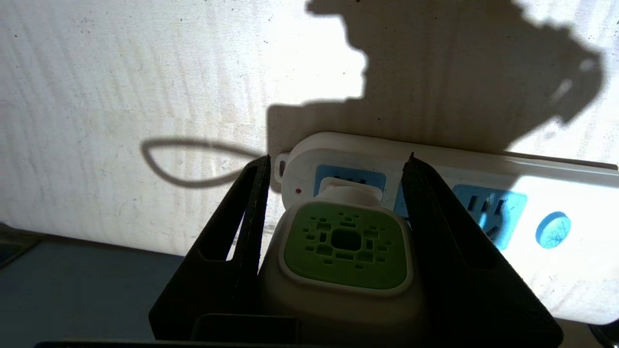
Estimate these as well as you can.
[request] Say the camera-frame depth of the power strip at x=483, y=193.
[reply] About 15 cm.
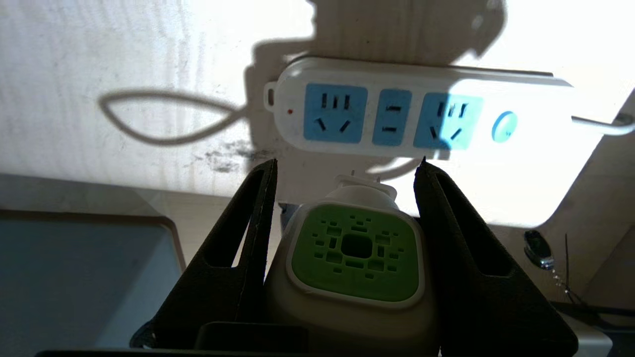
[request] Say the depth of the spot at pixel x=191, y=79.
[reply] About 21 cm.
